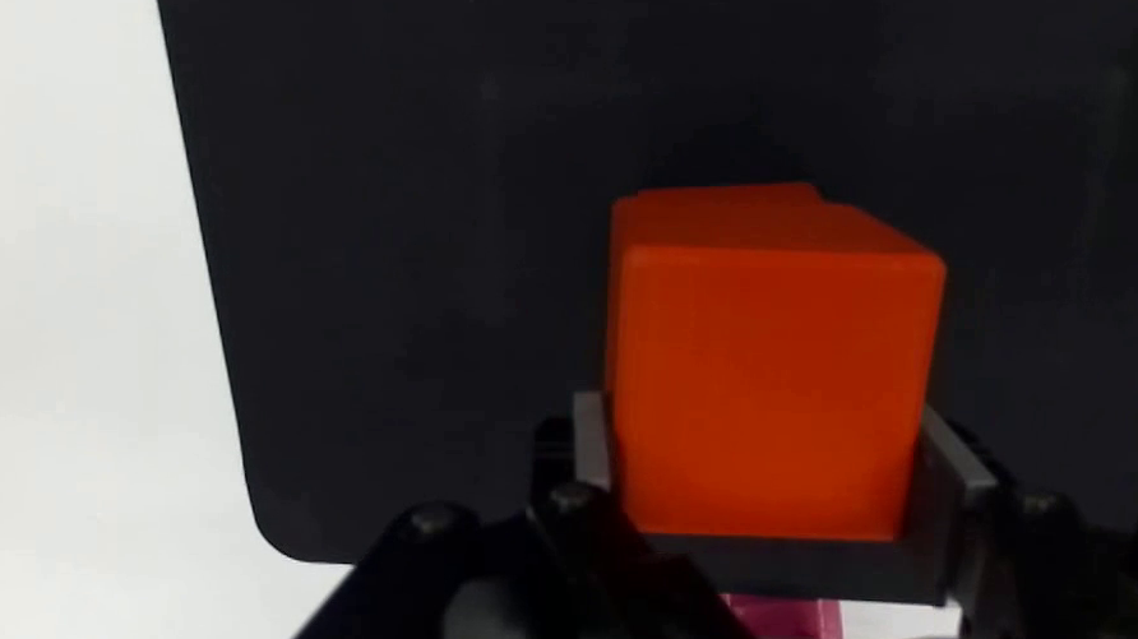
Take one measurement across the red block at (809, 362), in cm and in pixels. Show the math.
True span ≈ 5.3 cm
Opposite edges: (607, 355), (928, 367)
Span in pixels = √((928 - 607)² + (367 - 355)²) = 321 px
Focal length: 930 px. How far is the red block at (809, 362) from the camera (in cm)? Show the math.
Distance = focal length × true span / span in pixels = 930 × 5.3 / 321 = 15.4 cm
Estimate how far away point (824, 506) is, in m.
0.16
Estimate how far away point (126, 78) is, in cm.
28.8
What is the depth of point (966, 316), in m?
0.28
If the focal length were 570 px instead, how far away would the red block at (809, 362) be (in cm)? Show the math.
Distance = focal length × true span / span in pixels = 570 × 5.3 / 321 = 9.4 cm
